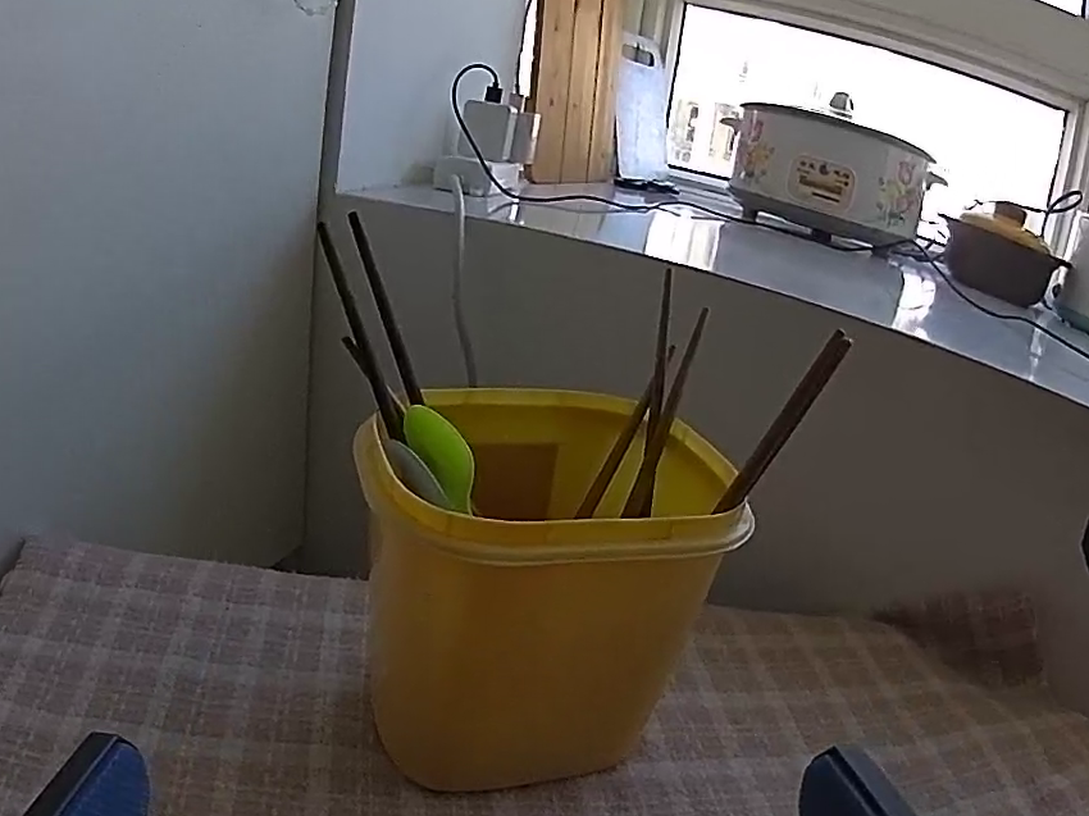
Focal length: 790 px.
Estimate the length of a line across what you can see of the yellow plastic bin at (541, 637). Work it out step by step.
Physical span: about 17.0 cm
Edge pixels: (546, 389), (572, 776)
Span in the image = sqrt((572 - 546)^2 + (776 - 389)^2) = 388 px
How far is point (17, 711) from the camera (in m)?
0.31
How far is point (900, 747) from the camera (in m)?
0.37
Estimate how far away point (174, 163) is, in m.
0.42
